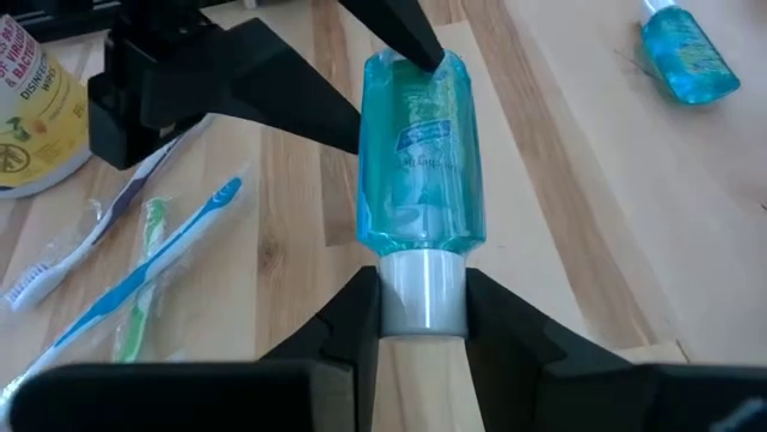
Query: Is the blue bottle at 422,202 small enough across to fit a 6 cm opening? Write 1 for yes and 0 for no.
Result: 1
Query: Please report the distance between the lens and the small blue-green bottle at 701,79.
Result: 23.9 cm
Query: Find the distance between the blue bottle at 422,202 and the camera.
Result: 9.8 cm
